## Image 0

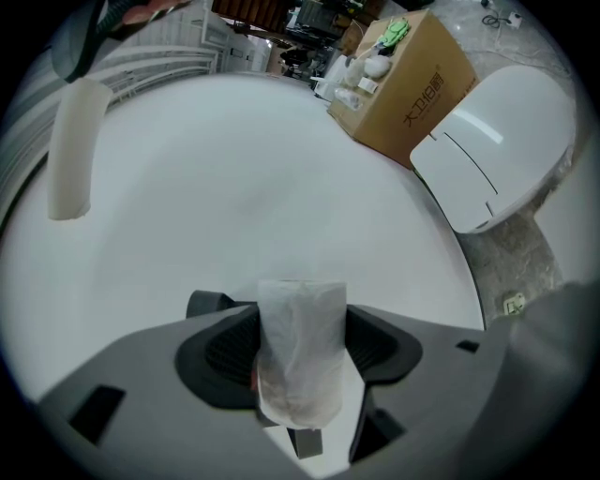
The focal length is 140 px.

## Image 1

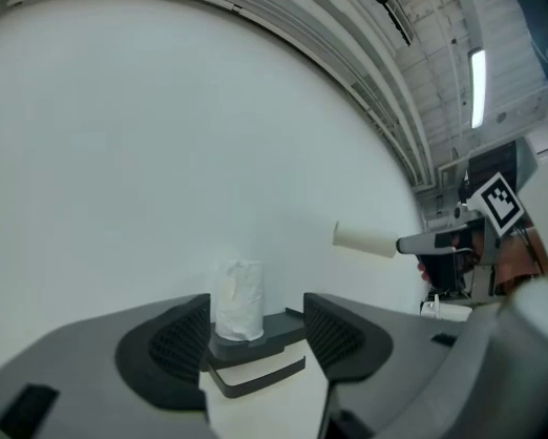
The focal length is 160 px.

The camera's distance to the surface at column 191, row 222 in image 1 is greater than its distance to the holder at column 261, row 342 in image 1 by 6.7 cm.
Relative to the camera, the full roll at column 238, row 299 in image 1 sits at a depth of 17.8 cm.
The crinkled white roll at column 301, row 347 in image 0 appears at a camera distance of 5.8 cm.
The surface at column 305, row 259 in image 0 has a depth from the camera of 21.2 cm.
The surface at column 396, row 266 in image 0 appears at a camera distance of 24.7 cm.
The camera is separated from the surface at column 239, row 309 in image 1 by 17.5 cm.
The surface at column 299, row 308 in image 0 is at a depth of 5.9 cm.
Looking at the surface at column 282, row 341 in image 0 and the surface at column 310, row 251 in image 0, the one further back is the surface at column 310, row 251 in image 0.
